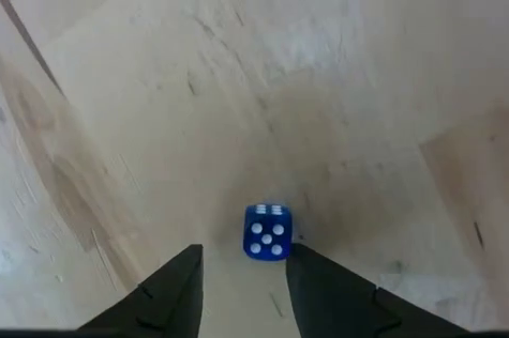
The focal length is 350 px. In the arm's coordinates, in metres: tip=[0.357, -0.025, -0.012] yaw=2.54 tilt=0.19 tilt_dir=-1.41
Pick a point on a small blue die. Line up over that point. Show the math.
Small blue die: at (268, 228)
Spot straight below the gripper: (247, 256)
Error right in the image ≈ 0.006 m
Error up in the image ≈ 0.010 m
Image right, in the arm's axes = (cos(yaw), sin(yaw)) = (cos(2.54), sin(2.54)) = (-0.824, 0.566)
Image up, in the arm's axes = (-sin(yaw), cos(yaw)) = (-0.566, -0.824)
Move = error right × image right + error up × image up = 0.006 × (-0.824, 0.566) + 0.010 × (-0.566, -0.824) = (-0.011, -0.005) m
Target = tip + move = (0.357, -0.025) + (-0.011, -0.005) = (0.346, -0.030) m
Distance to move = √((-0.011)² + (-0.005)²) = 0.012 m
Lined up before moving (within 0.02 m)? 0.012 < 0.02, so yes
